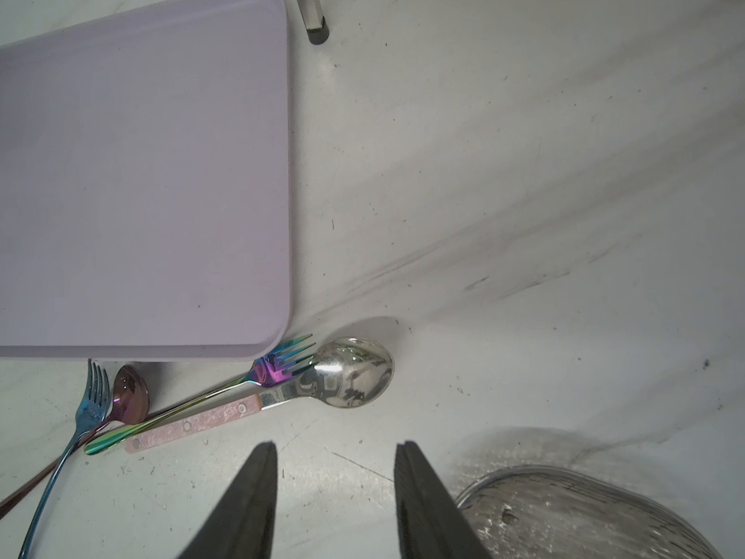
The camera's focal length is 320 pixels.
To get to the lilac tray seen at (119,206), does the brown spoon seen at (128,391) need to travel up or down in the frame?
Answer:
Up.
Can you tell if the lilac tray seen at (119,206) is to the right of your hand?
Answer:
No.
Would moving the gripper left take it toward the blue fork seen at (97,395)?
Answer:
Yes.
